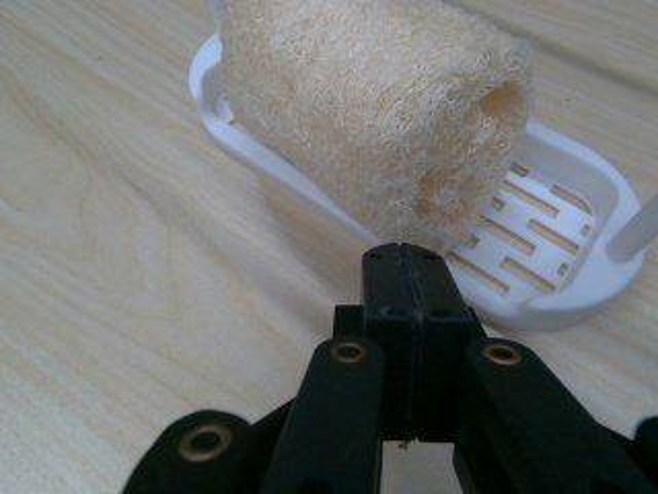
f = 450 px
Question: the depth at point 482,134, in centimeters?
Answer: Point 482,134 sits about 11.5 cm away.

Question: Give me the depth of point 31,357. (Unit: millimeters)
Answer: The depth is 134 mm.

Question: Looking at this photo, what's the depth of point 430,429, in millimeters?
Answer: Roughly 76 mm from the viewpoint.

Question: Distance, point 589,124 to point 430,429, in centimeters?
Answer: It comes to 14.6 cm.

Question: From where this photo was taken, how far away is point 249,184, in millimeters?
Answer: Roughly 159 mm.

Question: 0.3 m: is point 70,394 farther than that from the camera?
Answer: nope

